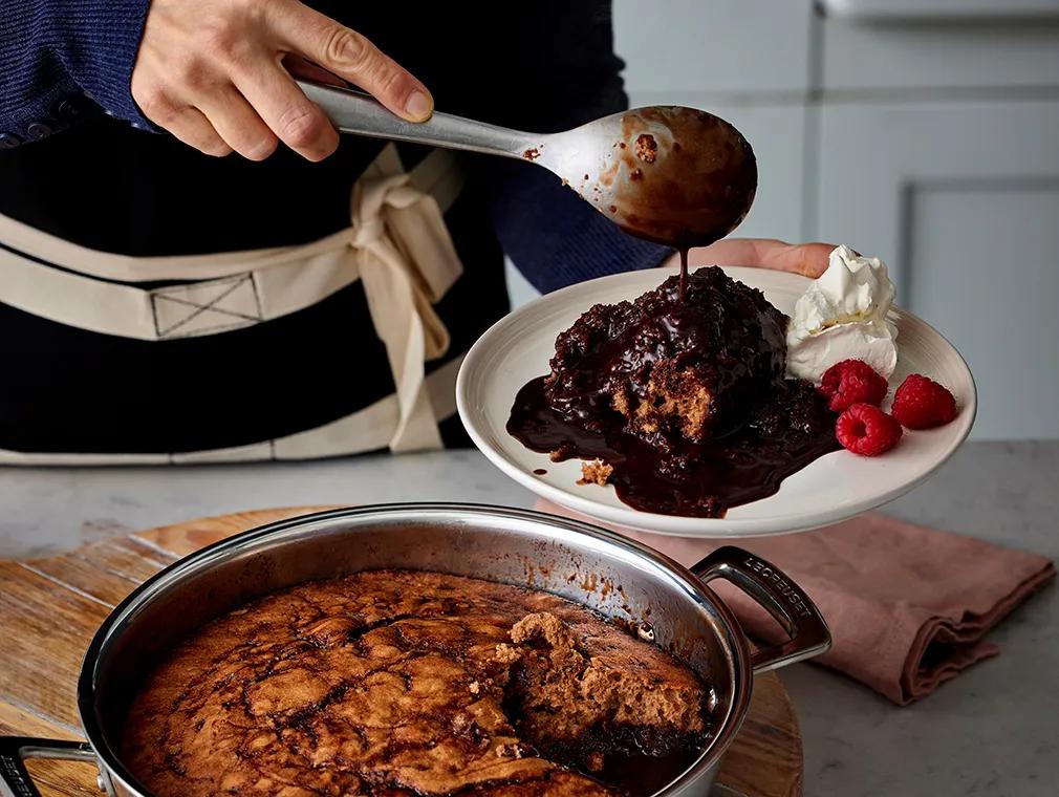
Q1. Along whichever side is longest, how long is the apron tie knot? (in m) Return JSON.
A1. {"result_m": 0.157}

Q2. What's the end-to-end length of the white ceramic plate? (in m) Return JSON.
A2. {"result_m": 0.216}

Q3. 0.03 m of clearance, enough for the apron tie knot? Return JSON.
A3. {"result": false}

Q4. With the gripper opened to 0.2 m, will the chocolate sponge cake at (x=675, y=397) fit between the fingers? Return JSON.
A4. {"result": true}

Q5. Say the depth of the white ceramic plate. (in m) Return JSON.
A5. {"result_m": 0.804}

